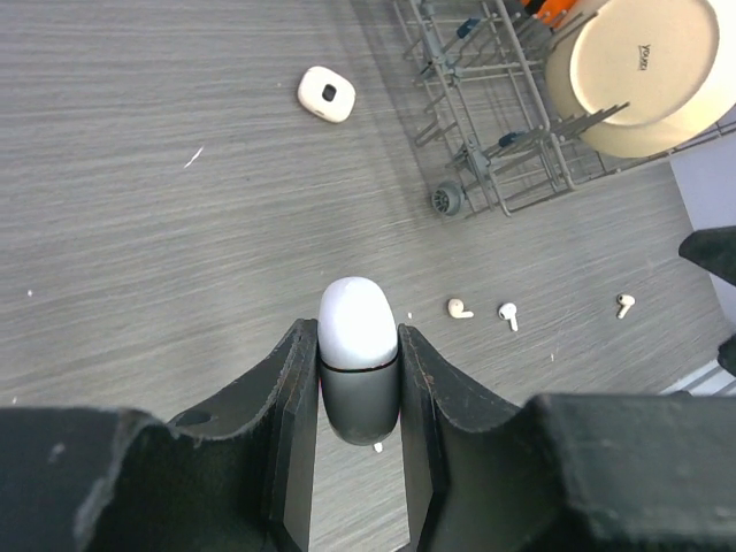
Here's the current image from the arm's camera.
Operator: Depth to the white charging case at (354, 314), please.
Robot: 12.3 centimeters
Operator: What's the distance from my viewpoint to the worktop at (174, 230)?
Robot: 36.1 centimeters
Operator: From the camera's point of view, is the point at (225, 390) or the point at (352, 429) farther away?
Robot: The point at (352, 429)
Operator: please estimate depth for the point at (580, 175)
Robot: 57.9 centimeters
Operator: What's the z-distance of the point at (700, 199) from the camera?
Robot: 67.4 centimeters
Operator: Could you check if the point at (319, 453) is closer to the camera than 20 centimeters?
Robot: No
